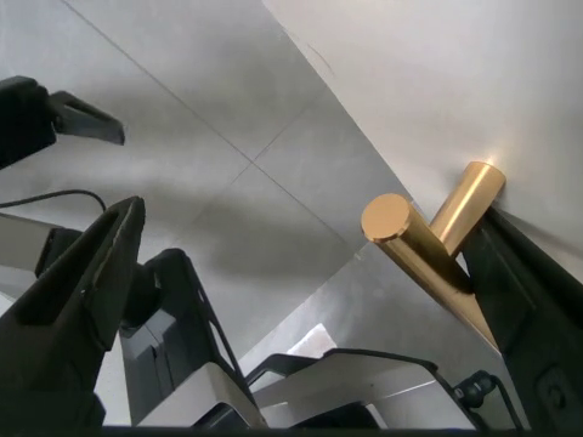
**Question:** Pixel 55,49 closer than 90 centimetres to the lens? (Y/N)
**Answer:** Y

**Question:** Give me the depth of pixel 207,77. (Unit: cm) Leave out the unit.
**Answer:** 56.3

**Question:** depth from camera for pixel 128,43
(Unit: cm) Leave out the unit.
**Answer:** 49.8

